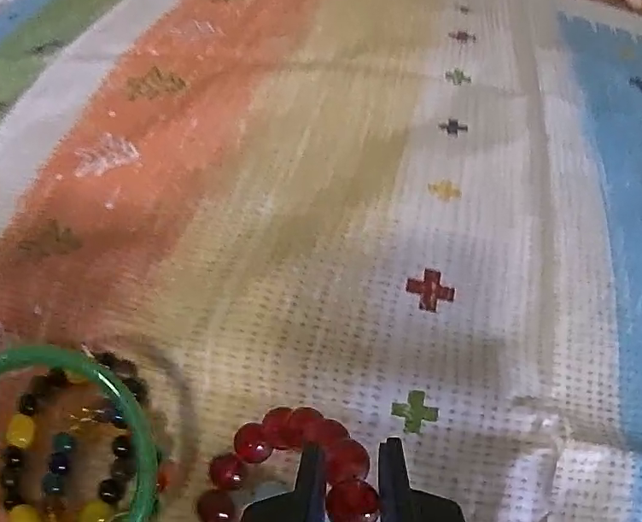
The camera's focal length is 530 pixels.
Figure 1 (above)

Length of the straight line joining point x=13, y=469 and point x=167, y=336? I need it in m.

roughly 0.089 meters

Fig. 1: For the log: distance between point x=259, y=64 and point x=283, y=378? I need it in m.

roughly 0.225 meters

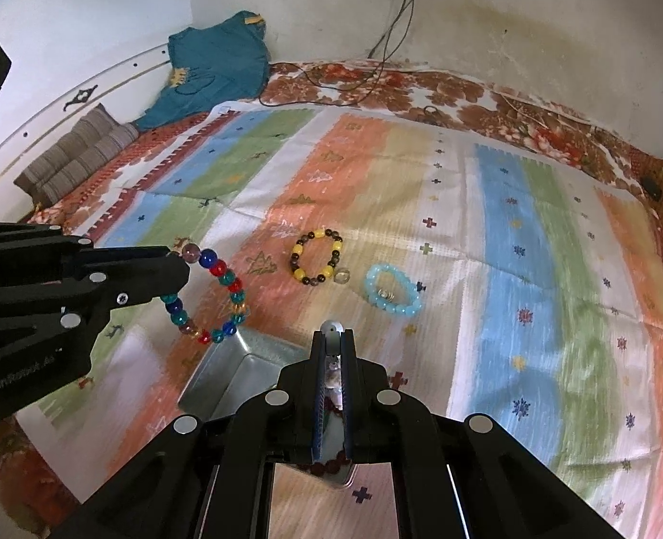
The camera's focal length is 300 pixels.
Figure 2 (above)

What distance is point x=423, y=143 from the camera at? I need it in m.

roughly 0.555 meters

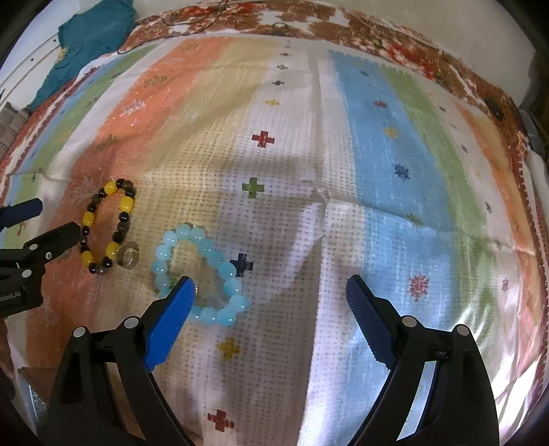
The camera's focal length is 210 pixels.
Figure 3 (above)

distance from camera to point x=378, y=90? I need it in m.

roughly 0.252 meters

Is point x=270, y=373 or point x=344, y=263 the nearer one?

point x=270, y=373

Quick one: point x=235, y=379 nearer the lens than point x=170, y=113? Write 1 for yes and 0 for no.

1

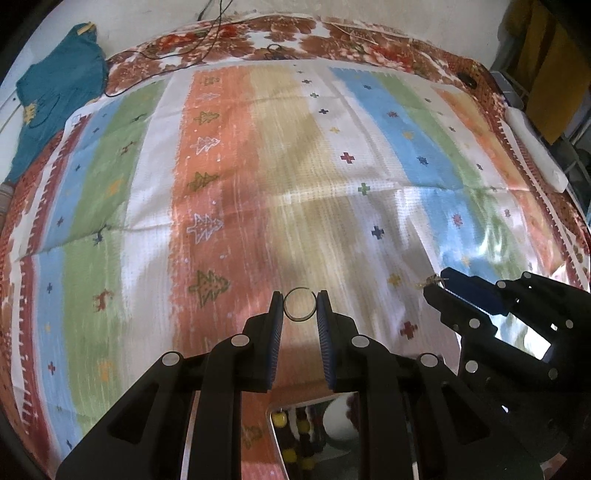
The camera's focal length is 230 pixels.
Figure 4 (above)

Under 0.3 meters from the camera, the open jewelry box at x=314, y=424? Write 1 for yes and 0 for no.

1

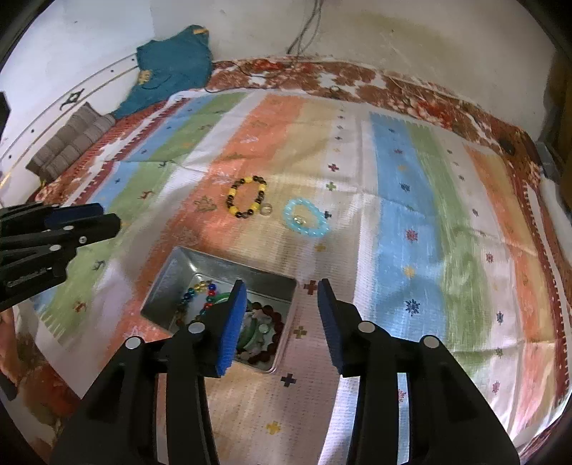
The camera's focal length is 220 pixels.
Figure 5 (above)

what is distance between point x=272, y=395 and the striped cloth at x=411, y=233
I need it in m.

roughly 0.294 meters

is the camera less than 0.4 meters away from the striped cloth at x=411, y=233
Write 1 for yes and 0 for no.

1

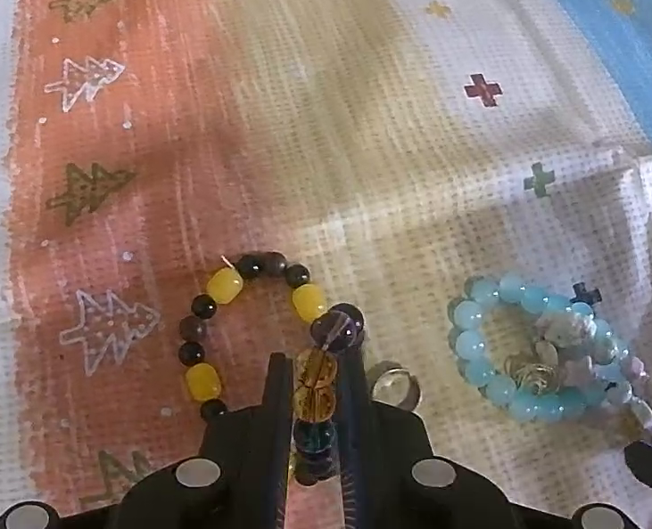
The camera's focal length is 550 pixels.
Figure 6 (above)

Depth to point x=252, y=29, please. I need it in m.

roughly 0.265 meters

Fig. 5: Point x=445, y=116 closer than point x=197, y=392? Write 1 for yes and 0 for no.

0

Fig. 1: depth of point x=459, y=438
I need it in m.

roughly 0.173 meters

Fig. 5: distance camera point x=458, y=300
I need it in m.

roughly 0.239 meters

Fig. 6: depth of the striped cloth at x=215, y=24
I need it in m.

roughly 0.266 meters

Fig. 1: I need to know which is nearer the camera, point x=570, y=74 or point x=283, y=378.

point x=283, y=378

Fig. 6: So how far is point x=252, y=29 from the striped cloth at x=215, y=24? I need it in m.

roughly 0.021 meters

